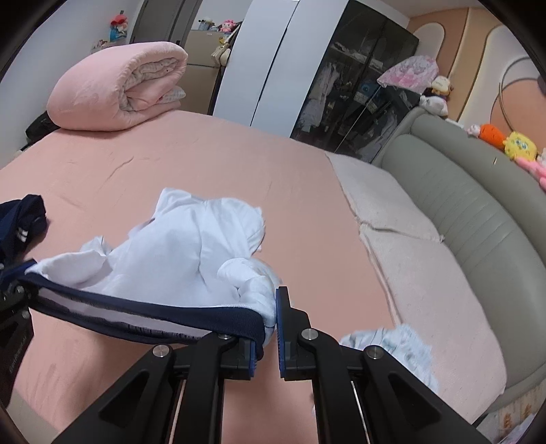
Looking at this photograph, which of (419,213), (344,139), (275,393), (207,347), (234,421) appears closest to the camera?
(207,347)

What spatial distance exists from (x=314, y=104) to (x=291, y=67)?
39.4 cm

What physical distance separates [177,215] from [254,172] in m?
0.358

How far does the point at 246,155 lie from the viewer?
0.738 meters

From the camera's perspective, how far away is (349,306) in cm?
39.4

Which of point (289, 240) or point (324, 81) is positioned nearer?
point (289, 240)

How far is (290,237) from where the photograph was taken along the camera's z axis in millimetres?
487

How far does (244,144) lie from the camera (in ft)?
2.683

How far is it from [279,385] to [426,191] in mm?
971

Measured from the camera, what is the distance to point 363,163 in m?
1.044

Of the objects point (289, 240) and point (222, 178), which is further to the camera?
point (222, 178)

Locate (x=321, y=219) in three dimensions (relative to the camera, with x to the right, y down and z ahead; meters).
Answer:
(0.135, -0.060, 0.586)

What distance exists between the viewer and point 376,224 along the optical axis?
626 millimetres

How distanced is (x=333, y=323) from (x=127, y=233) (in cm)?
41.7

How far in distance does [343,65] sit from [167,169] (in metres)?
1.735

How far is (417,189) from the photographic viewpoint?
0.836m

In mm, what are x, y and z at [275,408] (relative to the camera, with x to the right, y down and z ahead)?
(2, 223, 222)

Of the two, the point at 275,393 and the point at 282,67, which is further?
the point at 282,67

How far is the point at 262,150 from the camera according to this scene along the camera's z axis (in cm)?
83.0

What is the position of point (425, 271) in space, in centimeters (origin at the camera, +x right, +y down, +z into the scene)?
(43.4, 8.7, 49.7)

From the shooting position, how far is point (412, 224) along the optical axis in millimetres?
662

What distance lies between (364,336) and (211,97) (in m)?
2.011

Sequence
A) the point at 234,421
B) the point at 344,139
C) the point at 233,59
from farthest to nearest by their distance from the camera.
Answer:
1. the point at 344,139
2. the point at 233,59
3. the point at 234,421
